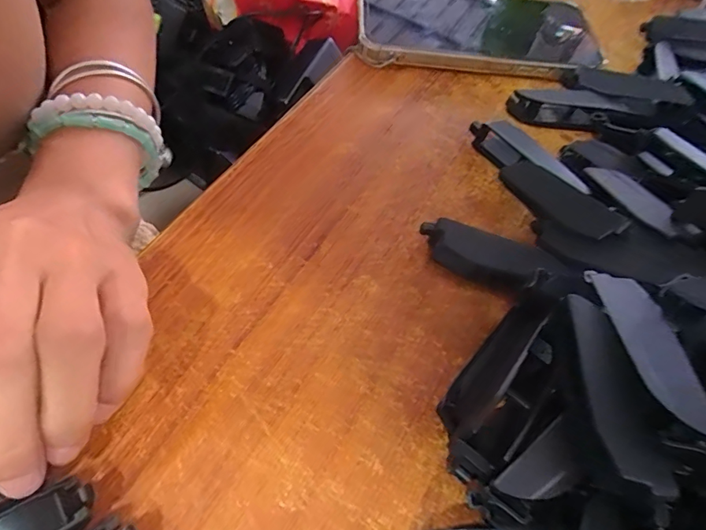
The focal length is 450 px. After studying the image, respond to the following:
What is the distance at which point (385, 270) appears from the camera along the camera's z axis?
0.721 feet

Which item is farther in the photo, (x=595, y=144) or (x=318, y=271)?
(x=595, y=144)

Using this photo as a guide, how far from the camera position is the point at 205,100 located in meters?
0.599

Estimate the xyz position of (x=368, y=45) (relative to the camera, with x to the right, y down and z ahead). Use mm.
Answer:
(10, -137, 282)

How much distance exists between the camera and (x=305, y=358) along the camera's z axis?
19.3 cm

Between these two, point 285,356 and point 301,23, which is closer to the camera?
point 285,356

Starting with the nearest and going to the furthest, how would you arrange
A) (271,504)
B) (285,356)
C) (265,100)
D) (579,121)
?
(271,504) → (285,356) → (579,121) → (265,100)

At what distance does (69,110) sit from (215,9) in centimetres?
54.3

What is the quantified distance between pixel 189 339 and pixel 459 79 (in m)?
0.231

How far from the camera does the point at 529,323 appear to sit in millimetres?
194

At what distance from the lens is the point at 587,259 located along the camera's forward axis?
208mm

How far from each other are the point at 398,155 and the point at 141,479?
196mm

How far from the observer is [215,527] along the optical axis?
0.526 ft

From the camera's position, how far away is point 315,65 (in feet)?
2.142

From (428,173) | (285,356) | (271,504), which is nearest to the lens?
(271,504)

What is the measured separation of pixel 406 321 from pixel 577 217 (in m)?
0.097

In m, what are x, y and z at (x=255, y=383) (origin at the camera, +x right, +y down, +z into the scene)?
(-0.040, 0.049, 0.186)

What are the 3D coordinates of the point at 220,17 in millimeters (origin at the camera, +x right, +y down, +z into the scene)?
(-200, -374, 686)

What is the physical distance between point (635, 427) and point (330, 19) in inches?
26.03

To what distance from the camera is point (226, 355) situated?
190mm

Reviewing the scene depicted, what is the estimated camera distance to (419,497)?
0.173 meters

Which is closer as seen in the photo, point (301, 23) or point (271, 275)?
point (271, 275)

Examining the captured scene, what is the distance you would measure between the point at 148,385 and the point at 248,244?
0.249ft
